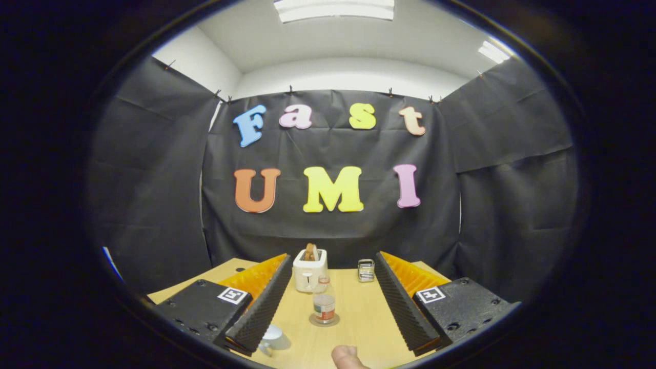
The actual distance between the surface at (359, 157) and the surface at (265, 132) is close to 68.3 centimeters.
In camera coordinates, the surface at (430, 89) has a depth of 118.0 centimeters.
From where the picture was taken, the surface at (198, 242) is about 82.6 centimeters away.
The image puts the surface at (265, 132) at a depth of 106.1 centimeters.
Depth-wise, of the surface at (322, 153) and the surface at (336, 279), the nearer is the surface at (336, 279).
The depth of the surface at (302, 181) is 99.0 centimeters.
